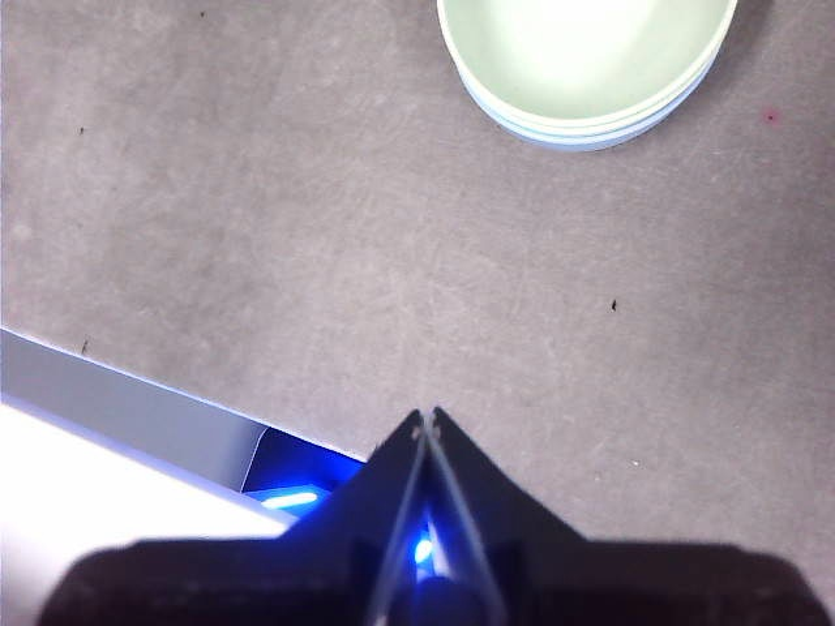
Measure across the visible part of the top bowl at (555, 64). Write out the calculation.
Actual size ≈ 11.2 cm
Opposite edges: (455, 64), (705, 64)
Apparent size = 705 - 455 = 250 px
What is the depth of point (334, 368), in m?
0.364
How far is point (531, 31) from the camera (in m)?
0.360
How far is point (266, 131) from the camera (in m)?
0.395
